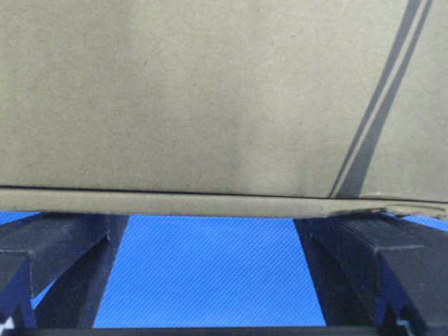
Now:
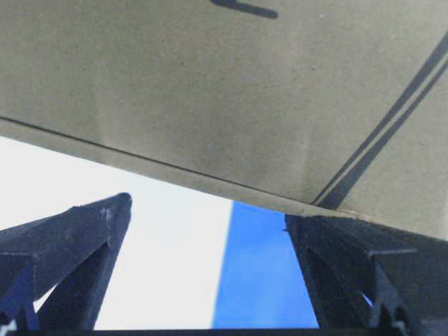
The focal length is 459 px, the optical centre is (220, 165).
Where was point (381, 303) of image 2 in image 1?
on the gripper
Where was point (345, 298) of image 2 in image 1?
on the gripper
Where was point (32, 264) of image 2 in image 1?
on the gripper
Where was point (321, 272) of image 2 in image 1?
on the gripper
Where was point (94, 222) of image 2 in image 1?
on the gripper
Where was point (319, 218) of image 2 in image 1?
on the gripper
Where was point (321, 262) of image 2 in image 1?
on the gripper
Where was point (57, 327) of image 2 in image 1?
on the gripper
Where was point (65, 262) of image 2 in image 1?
on the gripper
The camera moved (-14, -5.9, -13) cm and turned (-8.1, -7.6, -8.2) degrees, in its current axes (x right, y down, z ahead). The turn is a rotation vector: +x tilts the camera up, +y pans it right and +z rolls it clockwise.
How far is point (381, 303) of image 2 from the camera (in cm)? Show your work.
In image 1: it moves with the camera, so can't triangulate
Depth ≈ 8.9 cm
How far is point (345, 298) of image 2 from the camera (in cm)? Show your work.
In image 1: it moves with the camera, so can't triangulate
Depth ≈ 12.6 cm
